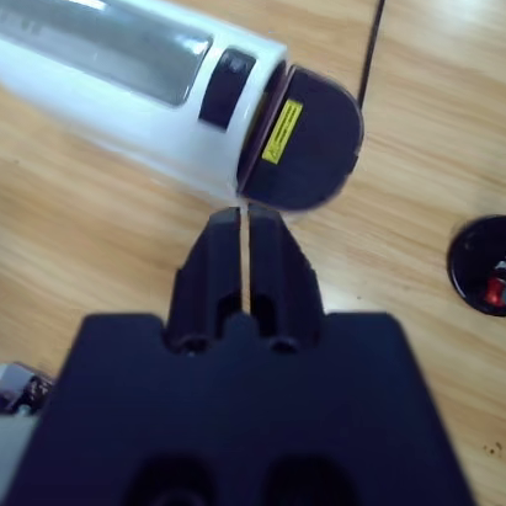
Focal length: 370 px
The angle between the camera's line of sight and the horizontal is 88 deg.
